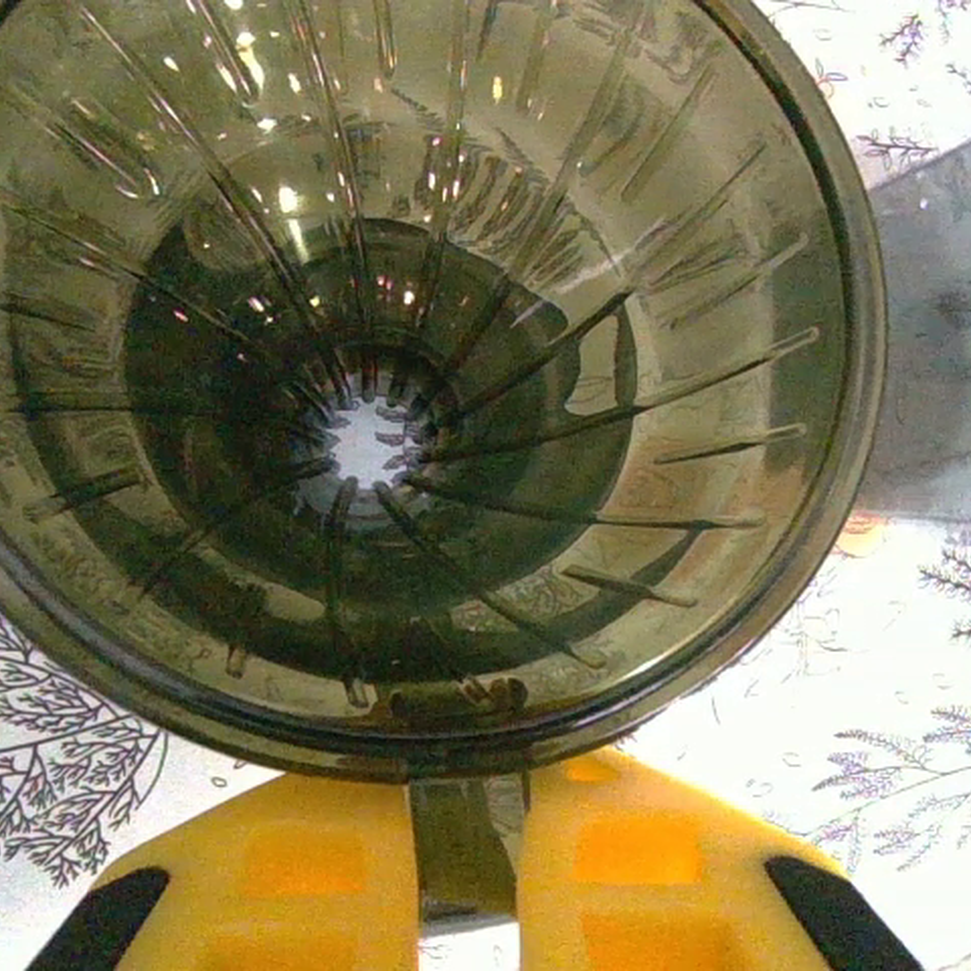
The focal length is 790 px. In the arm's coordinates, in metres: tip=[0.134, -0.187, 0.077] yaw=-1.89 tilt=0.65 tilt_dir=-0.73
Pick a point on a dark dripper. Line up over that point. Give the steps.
Dark dripper: pixel (373, 367)
Where the gripper would land: (367, 702)
Gap right in the image ≈ -0.003 m
Gap up in the image ≈ 0.062 m
Image right, in the arm's axes = (cos(yaw), sin(yaw)) = (cos(-1.89), sin(-1.89)) = (-0.314, -0.949)
Image up, in the arm's axes = (-sin(yaw), cos(yaw)) = (0.949, -0.314)
Move = gap right · image right + gap up · image up = -0.003 · (-0.314, -0.949) + 0.062 · (0.949, -0.314) = (0.060, -0.017) m
Target = tip + move = (0.134, -0.187) + (0.060, -0.017) = (0.194, -0.204) m
Length of the move = √(0.060² + (-0.017)²) = 0.062 m
Lined up before the move (within 0.02 m)? 0.062 ≥ 0.02, so no
